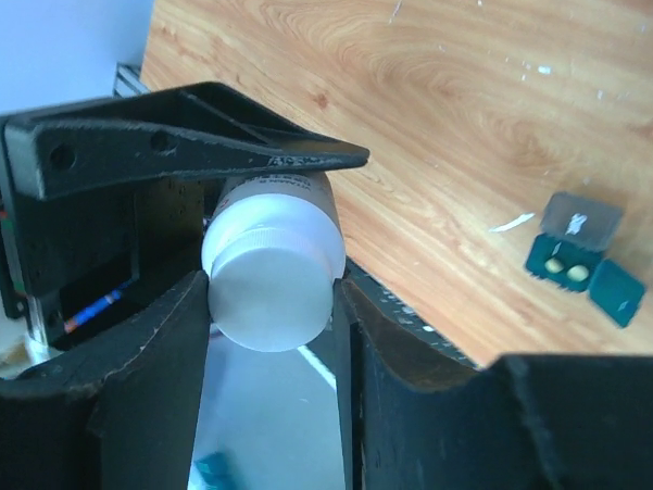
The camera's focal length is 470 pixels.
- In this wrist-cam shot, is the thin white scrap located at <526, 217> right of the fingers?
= Yes.
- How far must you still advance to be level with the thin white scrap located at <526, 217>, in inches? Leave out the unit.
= 5.3
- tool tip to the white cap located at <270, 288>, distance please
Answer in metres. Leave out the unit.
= 0.011
